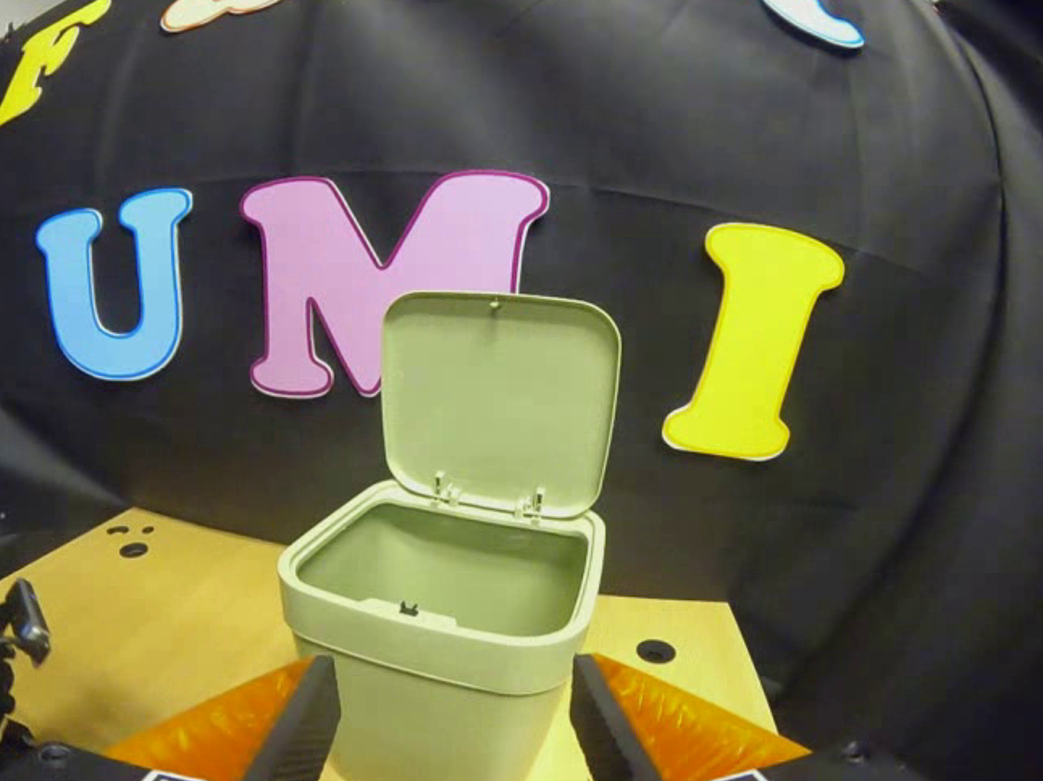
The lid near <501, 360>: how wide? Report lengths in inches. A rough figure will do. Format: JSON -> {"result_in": 7}
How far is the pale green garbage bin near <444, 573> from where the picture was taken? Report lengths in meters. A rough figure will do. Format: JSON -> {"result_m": 0.50}
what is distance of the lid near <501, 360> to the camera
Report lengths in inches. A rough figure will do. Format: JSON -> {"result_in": 15}
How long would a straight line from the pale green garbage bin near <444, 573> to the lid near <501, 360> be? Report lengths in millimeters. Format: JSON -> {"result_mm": 245}
